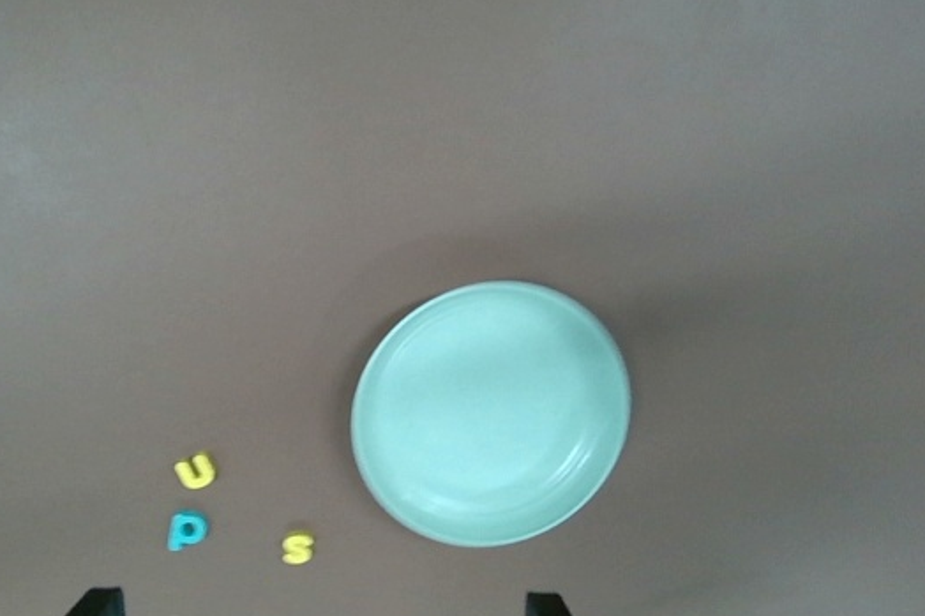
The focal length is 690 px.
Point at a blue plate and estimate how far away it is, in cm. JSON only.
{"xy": [491, 405], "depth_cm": 50.3}
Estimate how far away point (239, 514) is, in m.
0.52
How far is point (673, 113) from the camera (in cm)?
45.8
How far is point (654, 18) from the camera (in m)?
0.44
